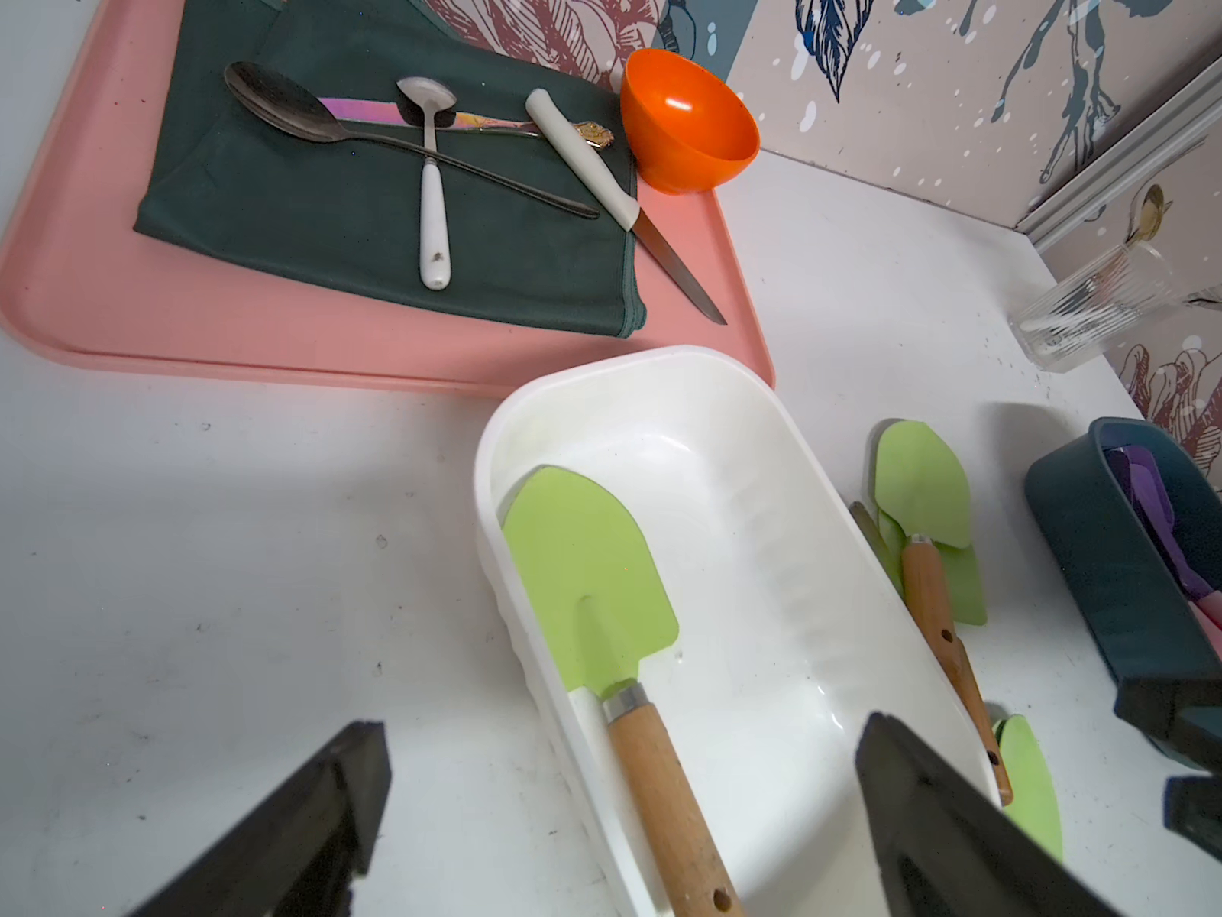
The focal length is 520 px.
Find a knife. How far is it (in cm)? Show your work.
Position in the image: (580, 157)
Endpoints: (529, 94), (720, 324)
Apparent size = √((720 − 529)² + (324 − 94)²) = 299 px
Physical size ≈ 20.0 cm
Depth = focal length × physical size ÷ apparent size = 520 × 20.0 ÷ 299 = 34.8 cm
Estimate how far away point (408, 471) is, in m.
0.237
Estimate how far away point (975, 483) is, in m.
0.418
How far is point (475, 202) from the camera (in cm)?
31.7
